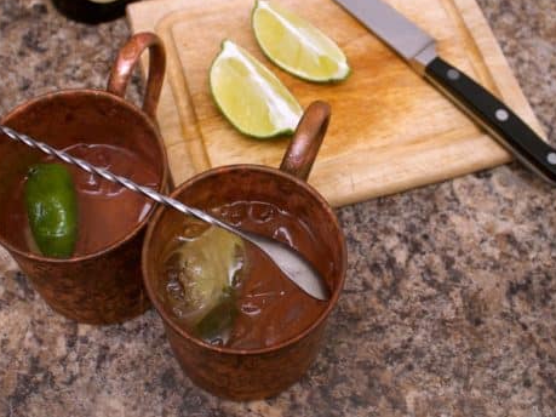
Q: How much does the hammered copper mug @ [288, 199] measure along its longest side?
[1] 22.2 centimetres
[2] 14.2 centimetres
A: [2] 14.2 centimetres
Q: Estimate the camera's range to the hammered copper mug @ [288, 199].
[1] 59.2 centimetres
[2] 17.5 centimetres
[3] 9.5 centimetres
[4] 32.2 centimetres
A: [1] 59.2 centimetres
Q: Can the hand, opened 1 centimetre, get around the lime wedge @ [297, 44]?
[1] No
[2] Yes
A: [1] No
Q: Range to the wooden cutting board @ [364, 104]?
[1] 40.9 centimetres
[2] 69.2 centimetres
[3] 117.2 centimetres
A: [2] 69.2 centimetres
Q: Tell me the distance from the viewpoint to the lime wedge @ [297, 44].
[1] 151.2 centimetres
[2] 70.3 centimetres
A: [2] 70.3 centimetres
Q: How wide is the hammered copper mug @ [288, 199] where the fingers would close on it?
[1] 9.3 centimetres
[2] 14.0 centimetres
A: [1] 9.3 centimetres
